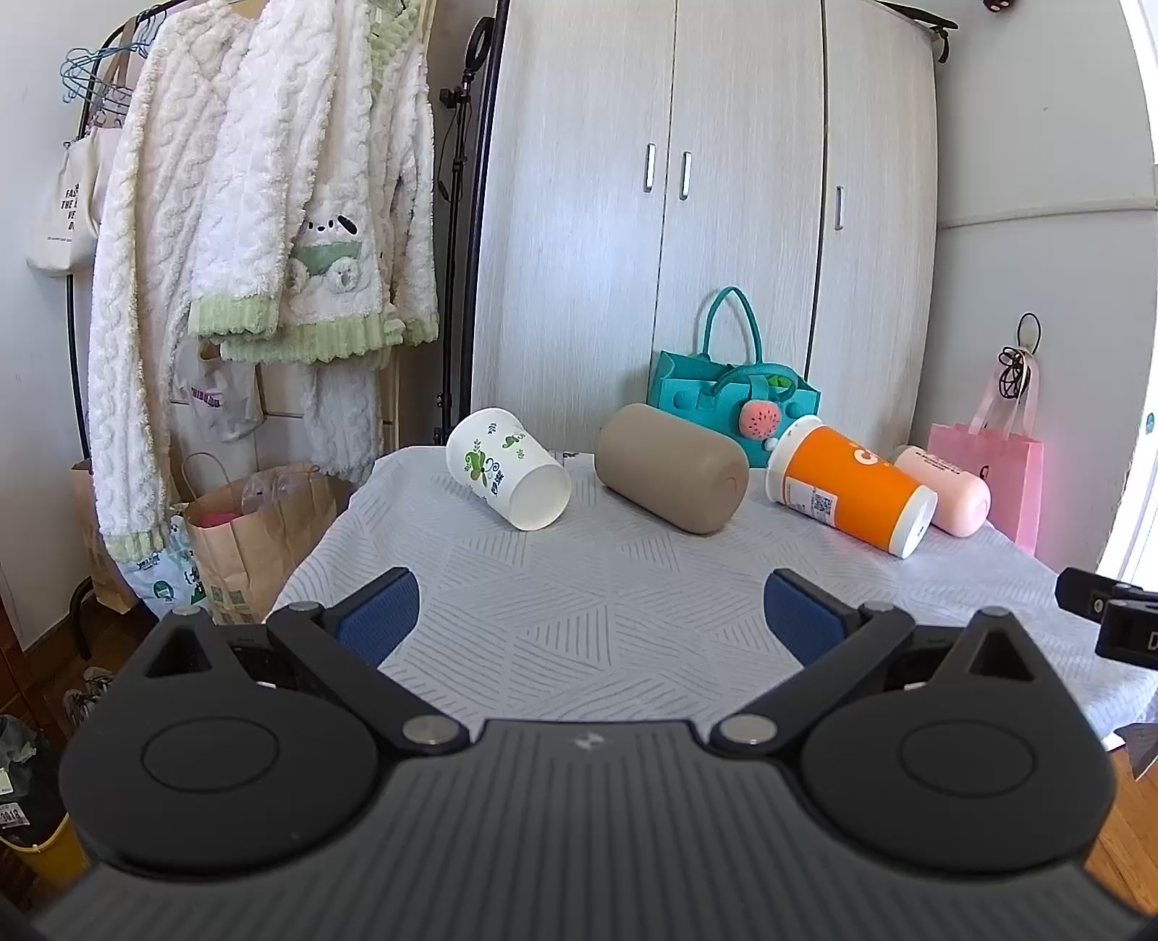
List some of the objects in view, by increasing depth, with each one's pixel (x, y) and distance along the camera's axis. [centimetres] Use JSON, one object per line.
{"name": "brown cylindrical container", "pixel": [695, 478], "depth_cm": 37.3}
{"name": "white paper cup", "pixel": [490, 452], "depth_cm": 37.7}
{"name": "pink bottle", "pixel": [963, 502], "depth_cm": 40.3}
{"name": "orange paper cup", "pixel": [813, 470], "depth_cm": 41.5}
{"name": "pink gift bag", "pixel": [1009, 460], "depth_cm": 76.4}
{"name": "brown paper bag", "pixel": [244, 563], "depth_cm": 80.0}
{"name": "teal handbag", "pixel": [697, 389], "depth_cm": 87.0}
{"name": "white wardrobe", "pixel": [648, 159], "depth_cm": 93.8}
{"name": "white tote bag", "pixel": [223, 396], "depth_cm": 101.2}
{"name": "black tripod stand", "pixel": [458, 99], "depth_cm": 107.1}

